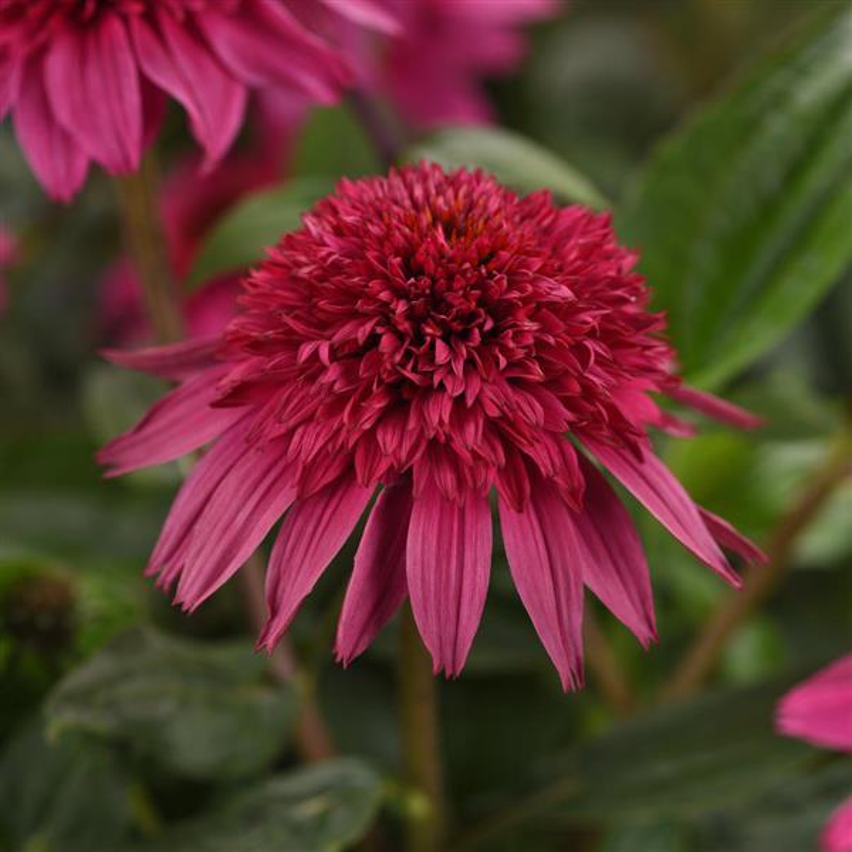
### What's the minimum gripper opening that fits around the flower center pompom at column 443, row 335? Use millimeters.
Approximately 52 mm.

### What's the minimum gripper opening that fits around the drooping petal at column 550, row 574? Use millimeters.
Approximately 8 mm.

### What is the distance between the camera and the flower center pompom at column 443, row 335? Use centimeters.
That's 23.8 cm.

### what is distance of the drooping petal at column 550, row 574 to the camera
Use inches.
9.1 in from the camera.

